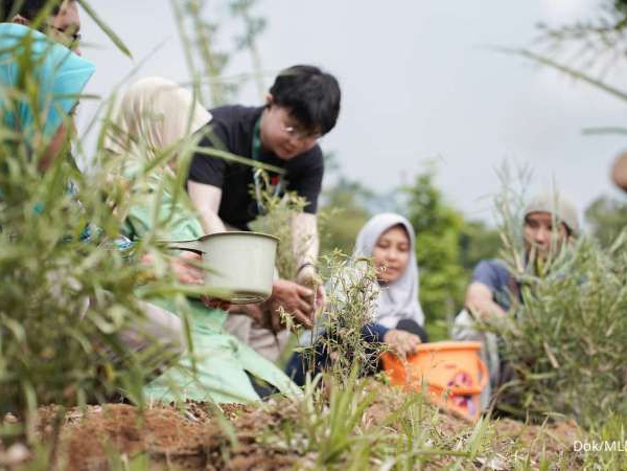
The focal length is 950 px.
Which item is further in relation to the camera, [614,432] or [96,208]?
[614,432]

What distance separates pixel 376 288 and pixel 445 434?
46cm

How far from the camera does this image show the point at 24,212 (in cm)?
143

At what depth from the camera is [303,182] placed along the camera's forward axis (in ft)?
14.4

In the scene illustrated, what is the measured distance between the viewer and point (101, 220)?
1527mm

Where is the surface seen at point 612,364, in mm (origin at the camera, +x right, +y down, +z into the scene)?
(1293, 558, 4146)

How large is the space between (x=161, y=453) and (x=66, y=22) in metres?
1.71

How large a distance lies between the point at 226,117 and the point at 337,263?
197cm

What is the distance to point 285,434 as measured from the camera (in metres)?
1.76

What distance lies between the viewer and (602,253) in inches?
170

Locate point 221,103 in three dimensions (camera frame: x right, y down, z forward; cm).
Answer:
(-76, -109, 788)

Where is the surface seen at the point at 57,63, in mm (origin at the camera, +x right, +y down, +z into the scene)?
(-469, -315, 1744)

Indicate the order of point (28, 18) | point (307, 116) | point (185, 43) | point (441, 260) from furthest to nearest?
point (441, 260) → point (185, 43) → point (307, 116) → point (28, 18)

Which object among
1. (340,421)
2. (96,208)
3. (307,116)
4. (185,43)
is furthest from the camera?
(185,43)

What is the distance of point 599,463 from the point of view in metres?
2.80

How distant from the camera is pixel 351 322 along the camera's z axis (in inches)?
89.4

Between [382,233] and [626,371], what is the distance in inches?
56.0

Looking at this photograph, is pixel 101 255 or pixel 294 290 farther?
pixel 294 290

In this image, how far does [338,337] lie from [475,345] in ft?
6.13

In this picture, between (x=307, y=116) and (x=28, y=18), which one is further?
(x=307, y=116)

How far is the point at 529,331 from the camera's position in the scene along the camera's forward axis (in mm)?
4364

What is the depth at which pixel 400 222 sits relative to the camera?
4981 millimetres

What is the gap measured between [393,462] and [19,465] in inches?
25.6
